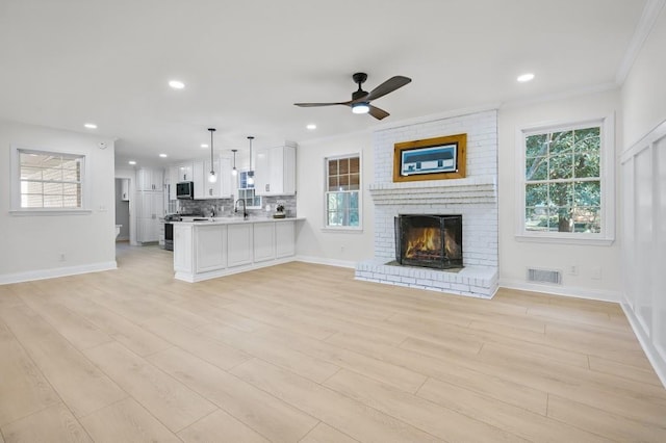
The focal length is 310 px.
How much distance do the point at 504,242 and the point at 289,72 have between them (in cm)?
364

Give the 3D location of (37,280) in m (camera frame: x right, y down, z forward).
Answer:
(-4.82, 0.96, 5.00)

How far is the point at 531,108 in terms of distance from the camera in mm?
4141

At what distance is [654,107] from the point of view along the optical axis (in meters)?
2.39

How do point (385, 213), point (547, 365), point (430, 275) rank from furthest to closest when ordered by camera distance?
1. point (385, 213)
2. point (430, 275)
3. point (547, 365)

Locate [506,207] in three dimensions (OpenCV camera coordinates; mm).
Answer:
(2464, -200, 4352)

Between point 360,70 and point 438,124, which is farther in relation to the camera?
point 438,124

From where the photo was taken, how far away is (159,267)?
6059 mm

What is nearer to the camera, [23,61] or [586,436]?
[586,436]

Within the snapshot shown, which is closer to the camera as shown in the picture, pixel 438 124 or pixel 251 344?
pixel 251 344

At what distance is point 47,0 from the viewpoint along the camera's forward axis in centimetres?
213

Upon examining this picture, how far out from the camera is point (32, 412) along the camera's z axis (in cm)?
174

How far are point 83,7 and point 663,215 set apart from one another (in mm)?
4382

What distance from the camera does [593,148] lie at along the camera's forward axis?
3.85 meters

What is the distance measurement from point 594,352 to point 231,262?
4913mm

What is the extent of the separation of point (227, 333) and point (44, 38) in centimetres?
298

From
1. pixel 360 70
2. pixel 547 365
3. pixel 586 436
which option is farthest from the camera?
pixel 360 70

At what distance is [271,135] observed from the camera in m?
6.07

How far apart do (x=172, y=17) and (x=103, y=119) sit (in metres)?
3.40

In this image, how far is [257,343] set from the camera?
104 inches

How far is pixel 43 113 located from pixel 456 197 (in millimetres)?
6239

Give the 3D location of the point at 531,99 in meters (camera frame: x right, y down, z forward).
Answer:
(2.65, -1.64, 4.09)

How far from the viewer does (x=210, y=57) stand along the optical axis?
2.95 meters
